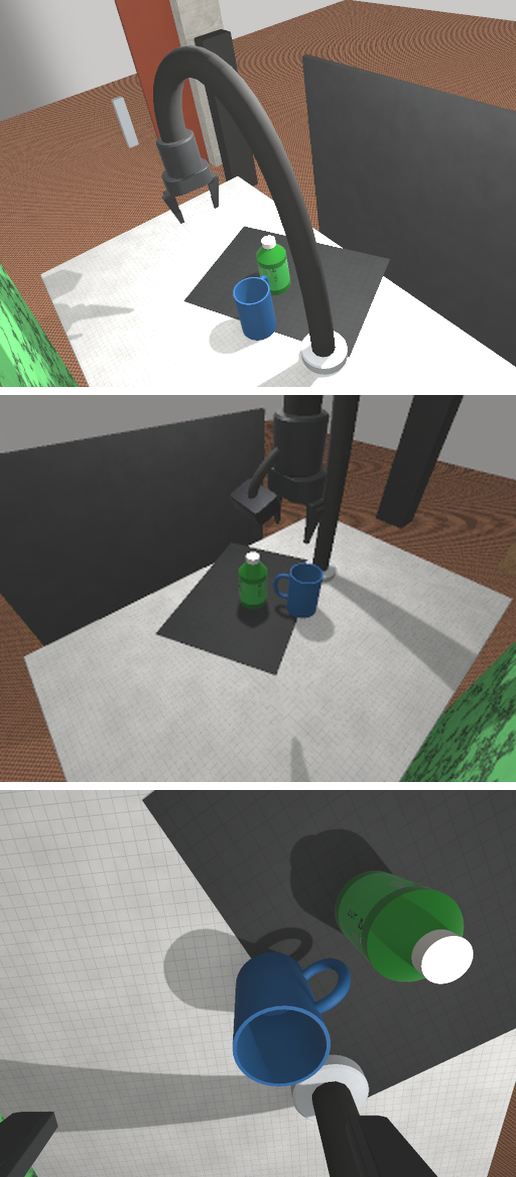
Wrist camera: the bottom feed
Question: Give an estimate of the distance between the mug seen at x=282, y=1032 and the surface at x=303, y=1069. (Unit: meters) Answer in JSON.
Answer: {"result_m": 0.06}

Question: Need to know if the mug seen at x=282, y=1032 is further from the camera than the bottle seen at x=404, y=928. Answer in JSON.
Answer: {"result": true}

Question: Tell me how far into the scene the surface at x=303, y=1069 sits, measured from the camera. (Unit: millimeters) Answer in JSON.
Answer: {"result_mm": 276}

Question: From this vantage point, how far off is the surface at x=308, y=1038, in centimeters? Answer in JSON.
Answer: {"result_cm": 30}

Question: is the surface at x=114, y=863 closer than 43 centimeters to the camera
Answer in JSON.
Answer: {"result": true}

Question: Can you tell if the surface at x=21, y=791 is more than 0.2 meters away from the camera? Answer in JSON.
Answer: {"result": true}

